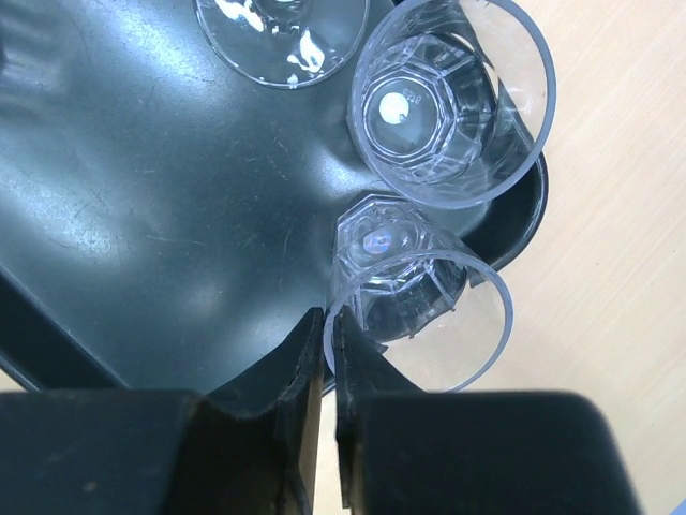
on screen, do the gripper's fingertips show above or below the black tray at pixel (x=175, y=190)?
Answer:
below
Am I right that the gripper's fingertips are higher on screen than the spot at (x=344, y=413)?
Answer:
yes
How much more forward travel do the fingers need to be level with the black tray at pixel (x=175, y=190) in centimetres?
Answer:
around 6.5 centimeters
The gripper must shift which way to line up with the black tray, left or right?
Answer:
left
